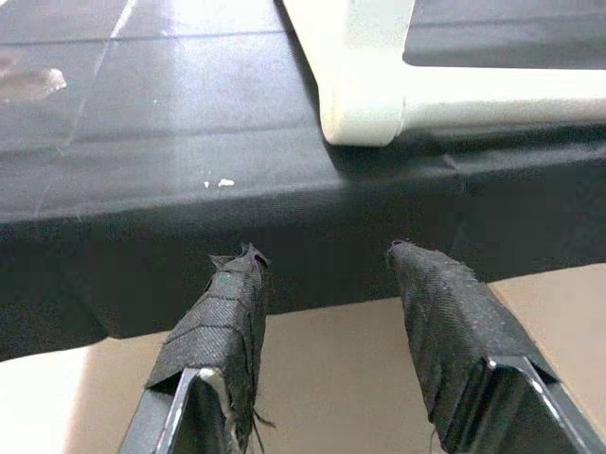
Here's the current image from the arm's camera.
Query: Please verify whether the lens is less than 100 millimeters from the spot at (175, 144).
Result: no
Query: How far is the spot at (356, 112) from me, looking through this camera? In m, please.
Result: 0.216 meters
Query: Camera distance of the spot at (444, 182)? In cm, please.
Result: 23.3 centimeters
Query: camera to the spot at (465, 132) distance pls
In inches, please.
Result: 10.1 inches
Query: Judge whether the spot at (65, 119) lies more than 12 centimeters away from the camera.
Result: yes
